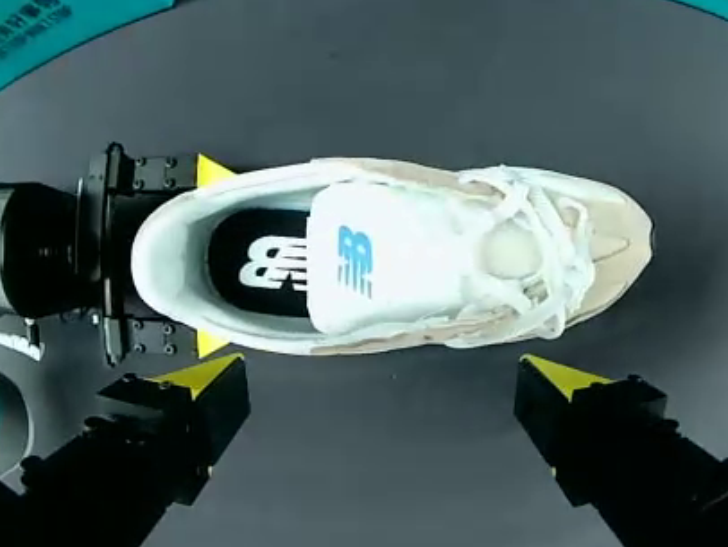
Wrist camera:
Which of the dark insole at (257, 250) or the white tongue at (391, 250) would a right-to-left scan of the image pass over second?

The dark insole

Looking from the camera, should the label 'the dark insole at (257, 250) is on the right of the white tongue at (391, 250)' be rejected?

Yes

